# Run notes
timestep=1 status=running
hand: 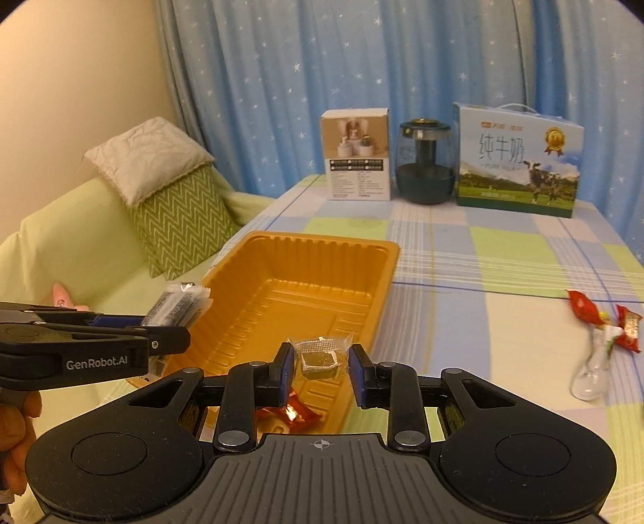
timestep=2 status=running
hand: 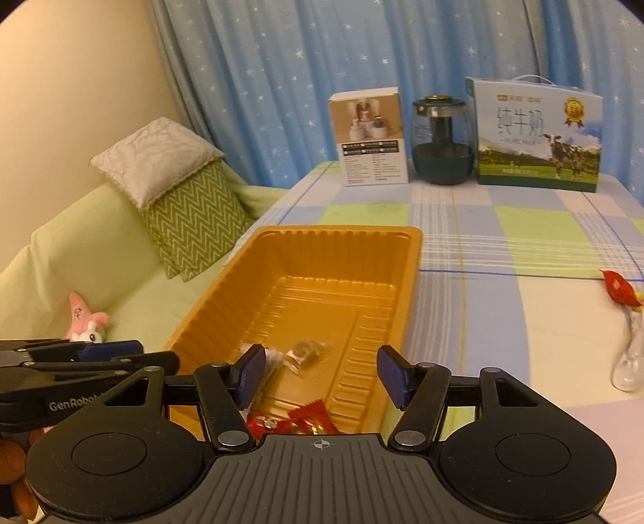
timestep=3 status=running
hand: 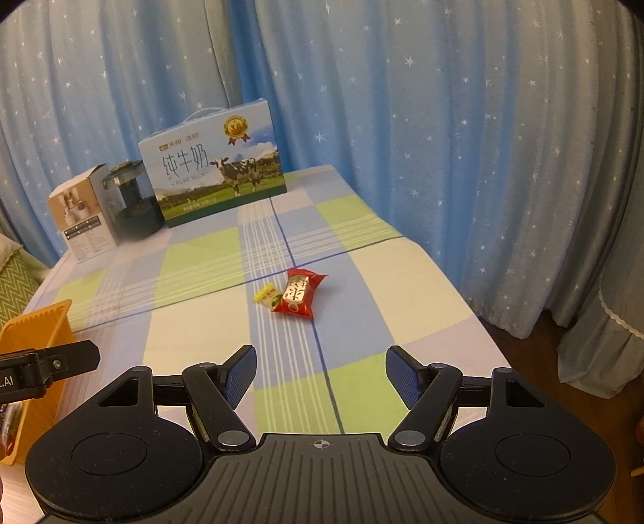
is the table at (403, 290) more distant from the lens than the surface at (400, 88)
no
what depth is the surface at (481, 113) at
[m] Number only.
0.676
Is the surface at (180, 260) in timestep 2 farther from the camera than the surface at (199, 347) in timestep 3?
yes
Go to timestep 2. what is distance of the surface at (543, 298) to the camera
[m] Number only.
0.274
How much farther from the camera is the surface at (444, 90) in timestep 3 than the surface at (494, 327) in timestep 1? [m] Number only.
0.304
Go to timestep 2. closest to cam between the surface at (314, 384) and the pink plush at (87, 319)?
surface at (314, 384)
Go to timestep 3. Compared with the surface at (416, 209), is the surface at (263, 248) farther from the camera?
no
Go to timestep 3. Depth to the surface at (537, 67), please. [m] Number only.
0.511
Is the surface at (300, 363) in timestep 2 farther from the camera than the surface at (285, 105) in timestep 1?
no
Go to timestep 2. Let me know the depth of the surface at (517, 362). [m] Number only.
0.231
